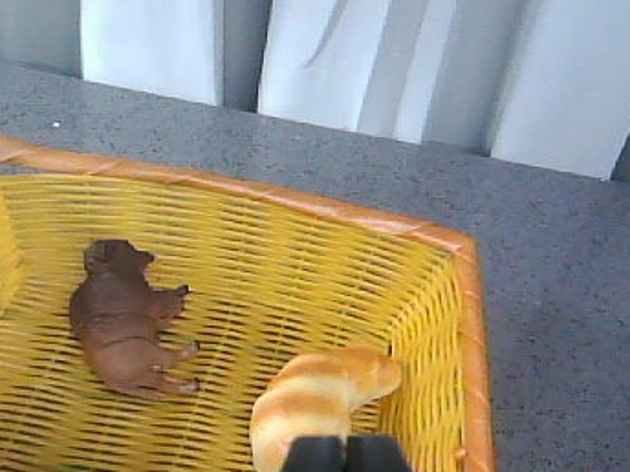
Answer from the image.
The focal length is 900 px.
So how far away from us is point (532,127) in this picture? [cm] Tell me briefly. Point (532,127) is at a depth of 68.0 cm.
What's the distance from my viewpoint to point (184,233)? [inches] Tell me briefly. The z-distance from the camera to point (184,233) is 20.3 in.
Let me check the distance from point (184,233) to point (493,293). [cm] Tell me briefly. As the crow flies, point (184,233) to point (493,293) is 20.7 cm.
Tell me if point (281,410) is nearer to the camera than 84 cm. Yep.
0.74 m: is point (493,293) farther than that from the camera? Nope.
